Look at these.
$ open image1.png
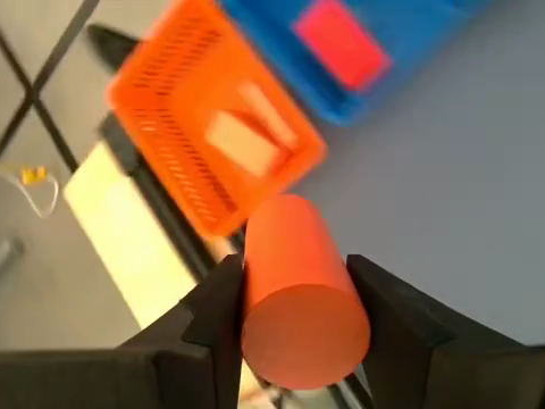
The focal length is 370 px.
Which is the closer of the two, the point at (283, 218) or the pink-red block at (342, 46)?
point at (283, 218)
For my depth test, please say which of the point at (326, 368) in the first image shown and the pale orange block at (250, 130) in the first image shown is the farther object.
pale orange block at (250, 130) in the first image shown
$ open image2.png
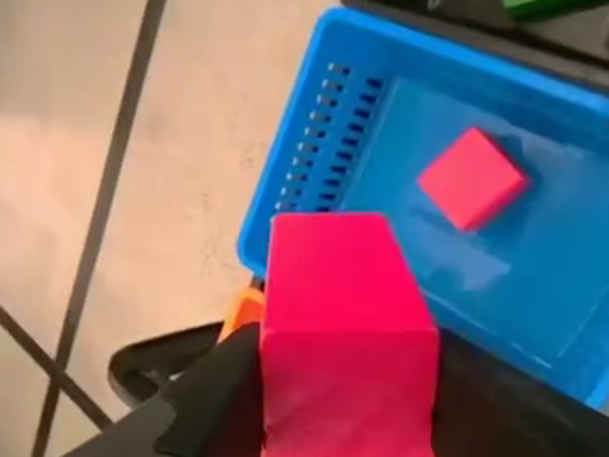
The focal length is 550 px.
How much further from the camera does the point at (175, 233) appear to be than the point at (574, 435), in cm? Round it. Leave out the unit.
146
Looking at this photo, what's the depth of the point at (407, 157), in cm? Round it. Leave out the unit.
26
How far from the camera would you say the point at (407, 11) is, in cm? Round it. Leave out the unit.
24
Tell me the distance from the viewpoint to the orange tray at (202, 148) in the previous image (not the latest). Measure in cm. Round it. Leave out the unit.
33
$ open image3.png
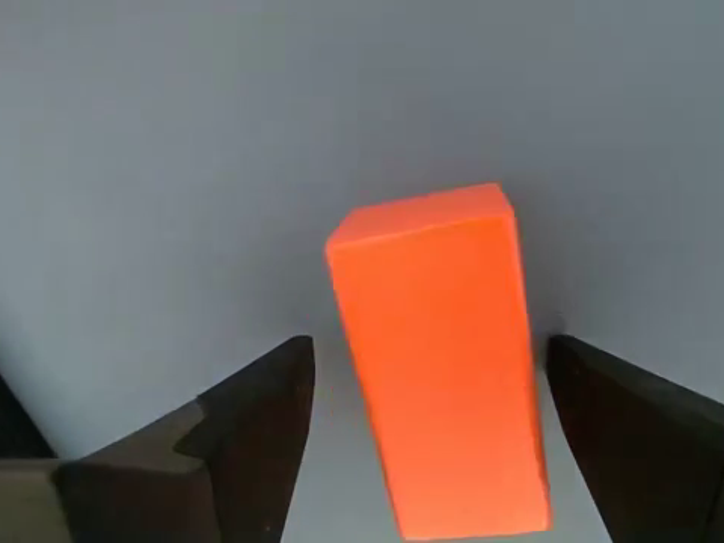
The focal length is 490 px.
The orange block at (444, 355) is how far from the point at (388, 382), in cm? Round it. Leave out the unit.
1
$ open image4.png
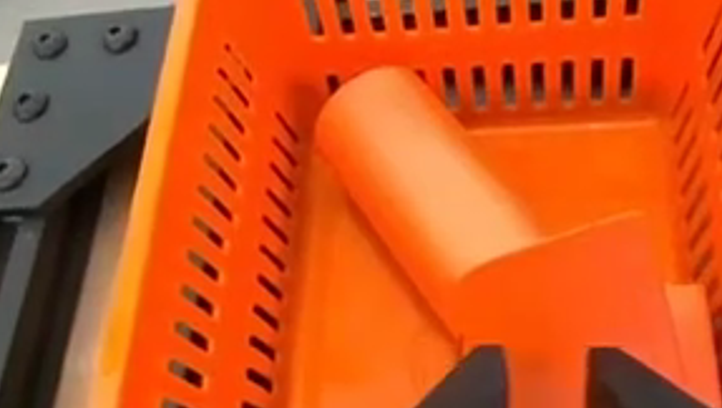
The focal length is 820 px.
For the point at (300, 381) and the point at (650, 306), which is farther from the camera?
point at (300, 381)
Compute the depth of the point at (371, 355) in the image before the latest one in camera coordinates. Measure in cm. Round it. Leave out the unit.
9
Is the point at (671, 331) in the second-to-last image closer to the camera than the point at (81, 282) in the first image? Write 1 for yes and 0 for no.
1
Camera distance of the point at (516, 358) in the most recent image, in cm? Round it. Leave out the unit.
11
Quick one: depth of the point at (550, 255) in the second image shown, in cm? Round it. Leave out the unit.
22
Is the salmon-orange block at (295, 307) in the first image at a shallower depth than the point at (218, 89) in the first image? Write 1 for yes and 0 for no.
1
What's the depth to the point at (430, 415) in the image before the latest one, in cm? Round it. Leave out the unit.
9
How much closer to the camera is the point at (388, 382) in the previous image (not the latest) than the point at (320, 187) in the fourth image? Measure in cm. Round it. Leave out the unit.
11
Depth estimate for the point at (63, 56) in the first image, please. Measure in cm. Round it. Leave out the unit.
169
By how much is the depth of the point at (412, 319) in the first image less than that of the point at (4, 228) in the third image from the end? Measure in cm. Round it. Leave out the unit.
192
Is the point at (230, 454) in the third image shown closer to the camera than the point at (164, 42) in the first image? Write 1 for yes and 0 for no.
1
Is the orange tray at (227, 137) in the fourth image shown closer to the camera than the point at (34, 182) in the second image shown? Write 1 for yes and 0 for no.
1
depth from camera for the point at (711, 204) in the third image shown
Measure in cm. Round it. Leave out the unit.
9
